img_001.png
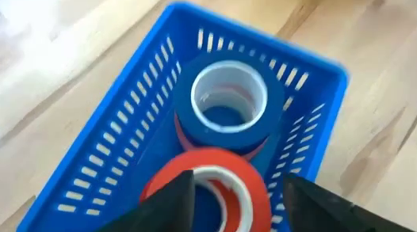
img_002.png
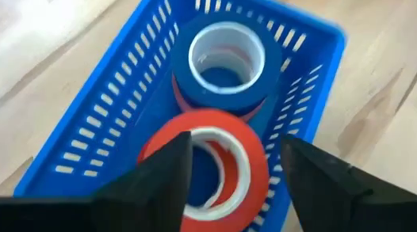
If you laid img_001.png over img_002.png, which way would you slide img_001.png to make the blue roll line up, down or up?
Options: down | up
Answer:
up
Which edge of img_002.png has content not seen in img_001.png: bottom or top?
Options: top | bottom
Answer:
bottom
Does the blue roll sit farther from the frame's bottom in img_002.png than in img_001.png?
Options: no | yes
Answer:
yes
